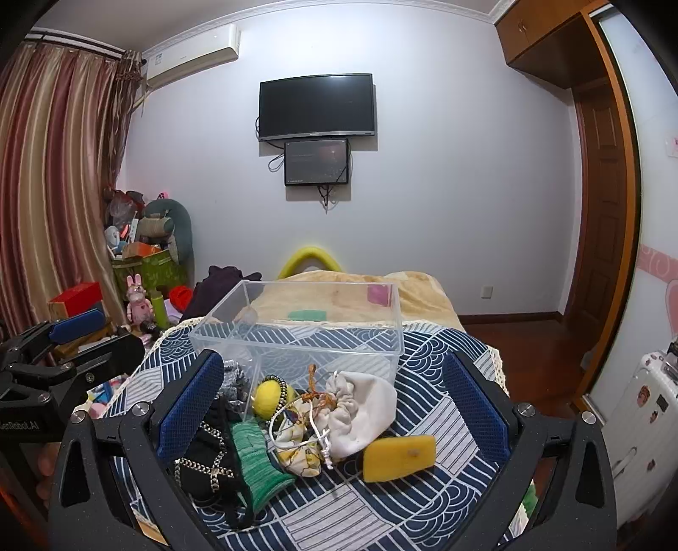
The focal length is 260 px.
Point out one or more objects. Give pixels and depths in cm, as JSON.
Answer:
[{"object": "yellow sponge", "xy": [401, 458], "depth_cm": 18.4}, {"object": "television", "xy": [317, 106], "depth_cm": 135.2}, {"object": "white drawstring pouch", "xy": [360, 409], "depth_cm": 22.6}, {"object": "smaller screen", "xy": [317, 162], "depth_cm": 146.6}, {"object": "small floral pouch", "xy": [299, 454], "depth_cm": 20.1}, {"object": "green ribbed cloth", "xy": [257, 460], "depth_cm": 19.5}]

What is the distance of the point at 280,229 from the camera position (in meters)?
1.698

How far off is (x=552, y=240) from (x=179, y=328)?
2.302m

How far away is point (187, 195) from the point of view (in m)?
1.665

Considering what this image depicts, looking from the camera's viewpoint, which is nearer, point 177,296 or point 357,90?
point 177,296

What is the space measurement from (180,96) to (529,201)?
2749 mm

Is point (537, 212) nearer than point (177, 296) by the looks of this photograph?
No

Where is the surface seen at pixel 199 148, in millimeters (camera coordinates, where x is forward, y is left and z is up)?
(1545, 951, 963)

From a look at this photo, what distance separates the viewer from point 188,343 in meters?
0.396

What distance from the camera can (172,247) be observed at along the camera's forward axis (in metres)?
1.584

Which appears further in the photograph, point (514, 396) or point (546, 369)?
point (546, 369)

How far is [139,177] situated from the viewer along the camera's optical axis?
1633 millimetres

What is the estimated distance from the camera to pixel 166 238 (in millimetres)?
1595

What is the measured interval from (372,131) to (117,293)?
6.639ft

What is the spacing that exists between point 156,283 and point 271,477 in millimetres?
1688

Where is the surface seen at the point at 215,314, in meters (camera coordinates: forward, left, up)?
(0.345, 0.165, -0.046)

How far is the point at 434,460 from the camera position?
0.179 metres

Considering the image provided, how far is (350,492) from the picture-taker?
0.601 ft
